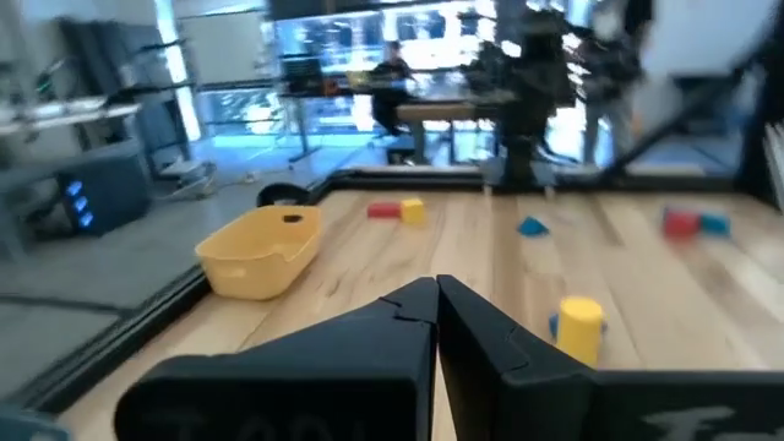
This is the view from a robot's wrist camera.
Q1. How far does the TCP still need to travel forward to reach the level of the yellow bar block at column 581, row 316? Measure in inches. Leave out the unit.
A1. 6.0

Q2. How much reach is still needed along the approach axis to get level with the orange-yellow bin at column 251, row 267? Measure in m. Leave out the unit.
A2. 0.283

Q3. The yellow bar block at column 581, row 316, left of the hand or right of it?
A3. right

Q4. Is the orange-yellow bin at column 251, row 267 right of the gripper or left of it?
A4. left

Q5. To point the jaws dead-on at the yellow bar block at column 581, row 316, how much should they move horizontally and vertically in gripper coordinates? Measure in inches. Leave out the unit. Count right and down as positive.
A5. [4.9, 4.2]

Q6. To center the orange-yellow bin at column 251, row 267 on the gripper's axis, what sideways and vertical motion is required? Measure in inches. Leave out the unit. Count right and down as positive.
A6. [-6.5, 5.2]

